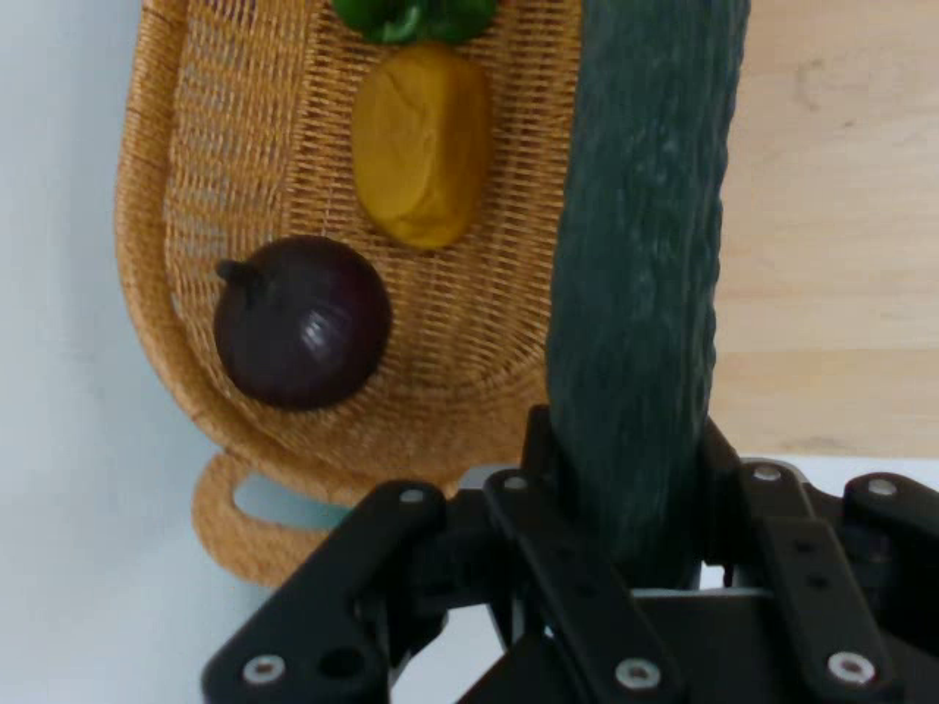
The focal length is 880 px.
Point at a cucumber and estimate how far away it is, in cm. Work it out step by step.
Position in the image: (646, 264)
Edge pixels: (552, 280), (714, 294)
Apparent span = sqrt((714 - 552)^2 + (294 - 280)^2) = 163 px
Real span ≈ 2.9 cm
Depth = focal length * real span / apparent span = 880 * 2.9 / 163 = 15.7 cm
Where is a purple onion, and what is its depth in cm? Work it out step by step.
Position in the image: (301, 323)
Edge pixels: (214, 323), (391, 323)
Apparent span = 391 - 214 = 177 px
Real span ≈ 7.7 cm
Depth = focal length * real span / apparent span = 880 * 7.7 / 177 = 38.3 cm
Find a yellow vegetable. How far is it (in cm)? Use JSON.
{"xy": [424, 145], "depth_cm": 37.7}
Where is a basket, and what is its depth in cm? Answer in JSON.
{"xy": [204, 176], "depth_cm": 43.9}
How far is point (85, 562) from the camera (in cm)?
49.7
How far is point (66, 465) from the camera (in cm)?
50.3
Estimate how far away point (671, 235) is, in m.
0.15
